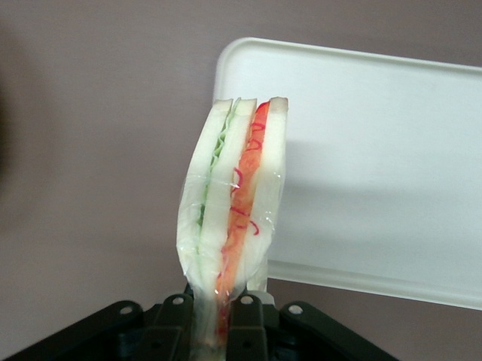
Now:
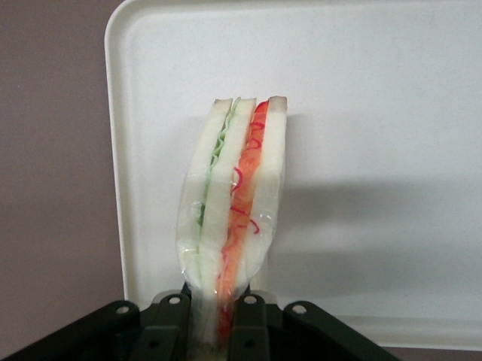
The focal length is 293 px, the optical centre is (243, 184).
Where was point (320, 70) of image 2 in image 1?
[358, 106]
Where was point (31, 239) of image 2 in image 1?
[135, 191]
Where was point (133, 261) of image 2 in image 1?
hidden
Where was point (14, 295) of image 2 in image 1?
[115, 229]
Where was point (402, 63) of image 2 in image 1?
[410, 110]
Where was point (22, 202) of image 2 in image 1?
[133, 164]
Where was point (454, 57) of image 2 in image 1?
[443, 112]
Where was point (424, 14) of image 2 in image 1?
[429, 82]
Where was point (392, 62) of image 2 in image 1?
[404, 109]
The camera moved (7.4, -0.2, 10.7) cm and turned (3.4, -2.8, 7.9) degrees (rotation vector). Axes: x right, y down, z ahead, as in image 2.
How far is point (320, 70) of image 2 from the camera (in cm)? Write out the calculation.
In image 1: (358, 106)
Lens distortion: small
With the camera's turn undone = (358, 106) rotated by (-3.4, 2.8, -7.9) degrees = (362, 107)
Shift in x = 362 − 320 = 42 px
Pixels from centre = 362 − 243 = 119 px
Depth = (focal length × move right − pixels from centre × move ahead) / shift = (293 × 7.4 − 119 × 10.7) / 42 = (2168.2 − 1273.3) / 42 = 894.9 / 42 = 21.3 cm
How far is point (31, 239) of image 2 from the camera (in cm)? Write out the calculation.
In image 1: (135, 191)
Lens distortion: small
With the camera's turn undone = (135, 191) rotated by (-3.4, 2.8, -7.9) degrees = (154, 222)
Shift in x = 154 − 31 = 123 px
Pixels from centre = 154 − 243 = -89 px
Depth = (focal length × move right − pixels from centre × move ahead) / shift = (293 × 7.4 − (-89) × 10.7) / 123 = (2168.2 − (-952.3)) / 123 = 3120.5 / 123 = 25.4 cm
